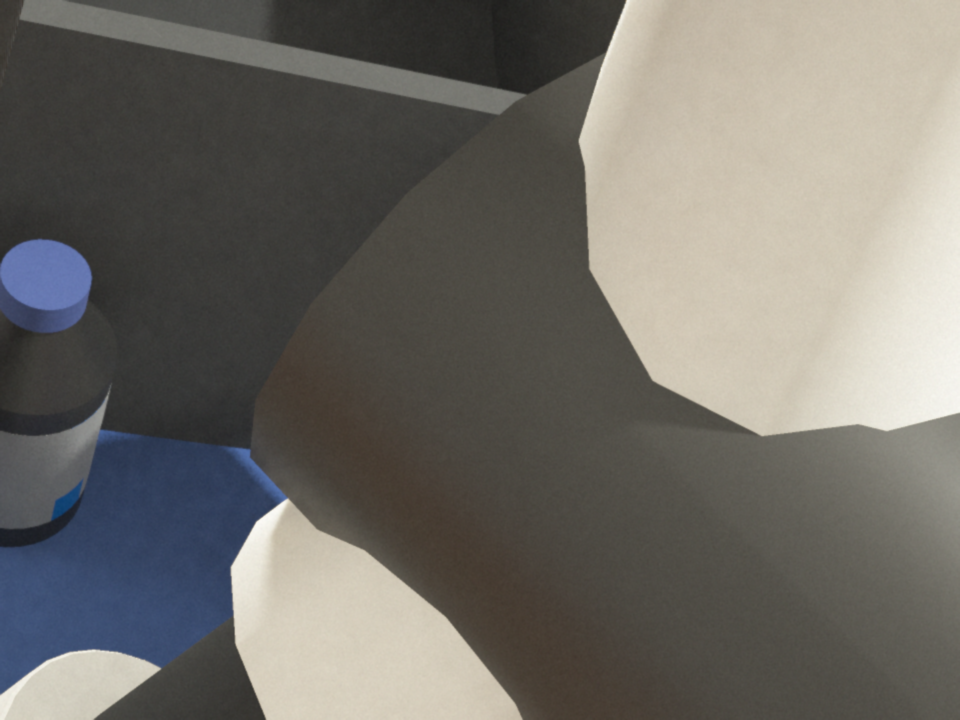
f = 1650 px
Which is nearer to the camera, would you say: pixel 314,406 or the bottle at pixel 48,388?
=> Pixel 314,406.
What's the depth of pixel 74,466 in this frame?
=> 61.8 cm.
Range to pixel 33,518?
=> 63.2 cm.
